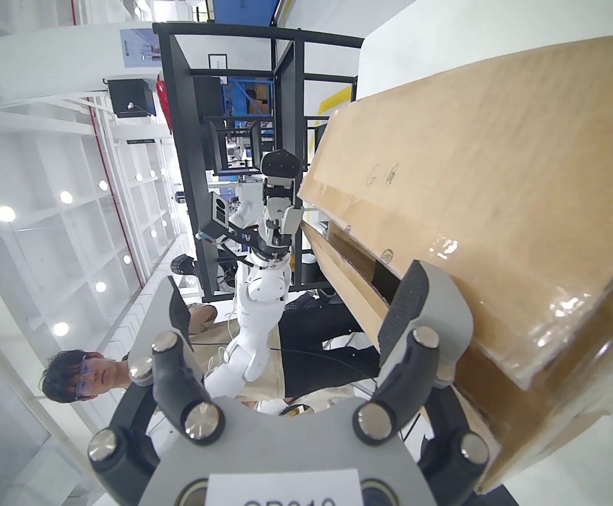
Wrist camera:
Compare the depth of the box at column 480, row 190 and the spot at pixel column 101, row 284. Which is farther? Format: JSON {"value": "spot at pixel column 101, row 284"}
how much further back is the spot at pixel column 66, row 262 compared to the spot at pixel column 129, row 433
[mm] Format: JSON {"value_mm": 3139}
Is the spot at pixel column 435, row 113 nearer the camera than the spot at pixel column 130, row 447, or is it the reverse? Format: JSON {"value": "spot at pixel column 130, row 447"}
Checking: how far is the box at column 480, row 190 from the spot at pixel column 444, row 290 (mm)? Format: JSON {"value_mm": 54}
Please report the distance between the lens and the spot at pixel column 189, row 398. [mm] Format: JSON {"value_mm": 64}
